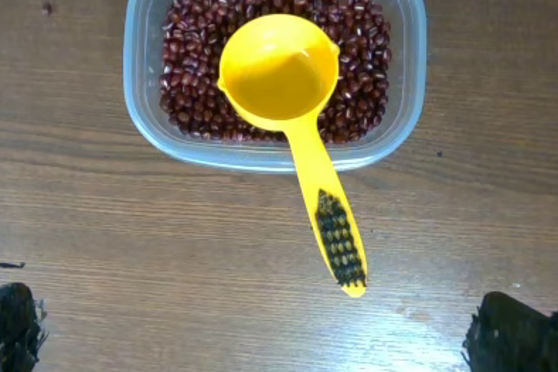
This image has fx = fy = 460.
How far into the scene is the yellow scoop located at [281, 68], counting from the camera (centimetres)? Answer in a sentence.
Answer:
From the viewpoint of this photo, the yellow scoop located at [281, 68] is 25.9 cm away.
Does reaching the yellow scoop located at [281, 68] mean moving the hand left or right? Answer in a sentence.
Answer:
The lateral correction needed for the yellow scoop located at [281, 68] is to the right.
What is the up/down distance the TCP must travel in the tool frame to align with the yellow scoop located at [281, 68] (centimetres)? Answer in a sentence.
Answer:
In the gripper frame, the vertical correction needed to align with the yellow scoop located at [281, 68] is 0.2 cm up.
